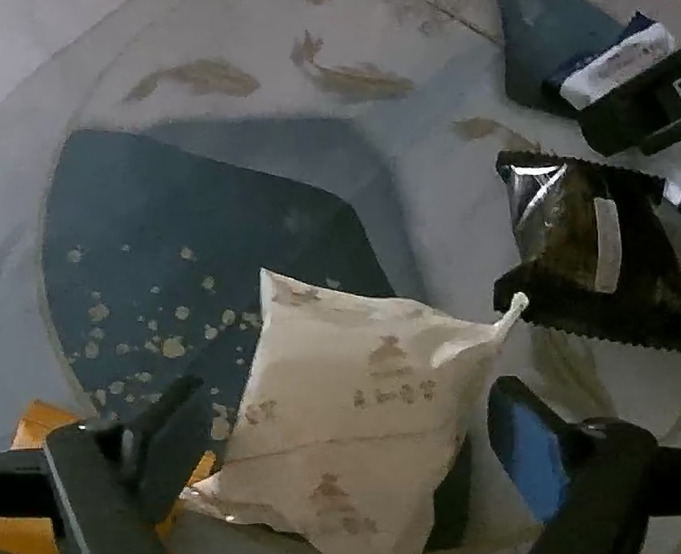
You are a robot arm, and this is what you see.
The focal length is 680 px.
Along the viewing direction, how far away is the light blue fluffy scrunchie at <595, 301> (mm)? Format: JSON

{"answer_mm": null}

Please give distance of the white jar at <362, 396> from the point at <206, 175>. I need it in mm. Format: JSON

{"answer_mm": null}

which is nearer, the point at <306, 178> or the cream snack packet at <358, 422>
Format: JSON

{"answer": "cream snack packet at <358, 422>"}

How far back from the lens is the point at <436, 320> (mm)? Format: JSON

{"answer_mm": 146}

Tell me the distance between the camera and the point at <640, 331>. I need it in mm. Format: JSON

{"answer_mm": 158}

